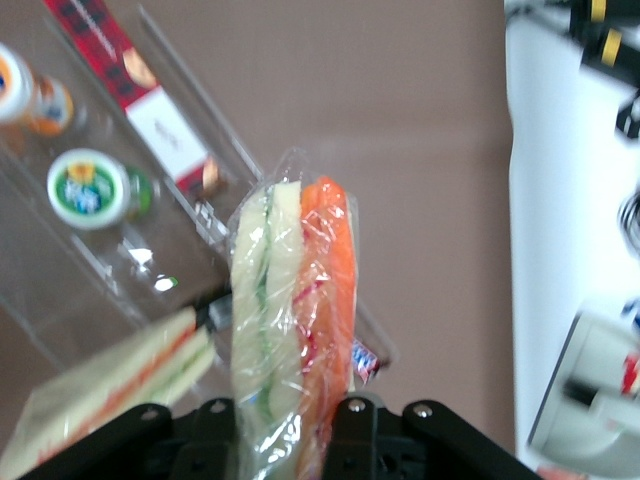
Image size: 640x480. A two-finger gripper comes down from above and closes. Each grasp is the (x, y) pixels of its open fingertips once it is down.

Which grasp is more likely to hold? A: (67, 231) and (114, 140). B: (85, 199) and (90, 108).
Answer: A

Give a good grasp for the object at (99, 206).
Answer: [[97, 237], [106, 146]]

